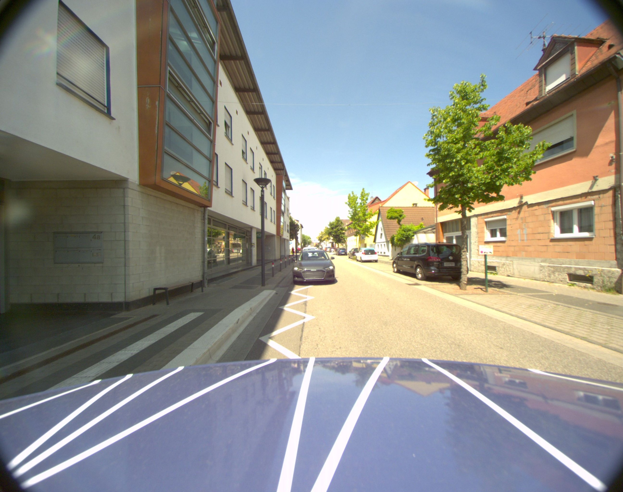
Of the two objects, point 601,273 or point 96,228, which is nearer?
point 96,228

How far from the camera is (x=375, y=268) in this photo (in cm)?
1572

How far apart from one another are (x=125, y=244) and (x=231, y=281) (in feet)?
18.2

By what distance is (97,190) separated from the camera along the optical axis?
491 centimetres

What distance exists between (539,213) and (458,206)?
4.45 metres

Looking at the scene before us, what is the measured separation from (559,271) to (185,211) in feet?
44.8

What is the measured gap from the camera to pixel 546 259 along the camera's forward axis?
8665 mm

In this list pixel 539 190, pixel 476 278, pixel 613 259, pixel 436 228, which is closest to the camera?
pixel 613 259

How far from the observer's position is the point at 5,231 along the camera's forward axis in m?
4.91

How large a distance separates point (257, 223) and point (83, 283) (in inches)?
469

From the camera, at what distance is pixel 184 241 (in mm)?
7223

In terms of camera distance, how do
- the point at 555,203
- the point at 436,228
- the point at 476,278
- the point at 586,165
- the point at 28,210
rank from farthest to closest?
the point at 436,228
the point at 476,278
the point at 555,203
the point at 586,165
the point at 28,210

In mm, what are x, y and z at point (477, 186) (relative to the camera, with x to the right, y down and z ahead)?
(5391, -2034, 7141)

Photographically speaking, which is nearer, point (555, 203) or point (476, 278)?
point (555, 203)

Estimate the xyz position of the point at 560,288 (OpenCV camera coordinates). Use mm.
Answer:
(8909, 1436, 7860)

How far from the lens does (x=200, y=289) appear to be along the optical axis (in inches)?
283

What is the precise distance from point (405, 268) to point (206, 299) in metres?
9.19

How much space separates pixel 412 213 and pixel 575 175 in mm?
21184

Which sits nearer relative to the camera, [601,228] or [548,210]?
[601,228]

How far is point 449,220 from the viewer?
14.7 m

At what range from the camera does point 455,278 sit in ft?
29.6

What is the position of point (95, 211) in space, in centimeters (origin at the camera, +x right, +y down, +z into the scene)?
(-486, -83, 490)

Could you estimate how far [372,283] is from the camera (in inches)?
373
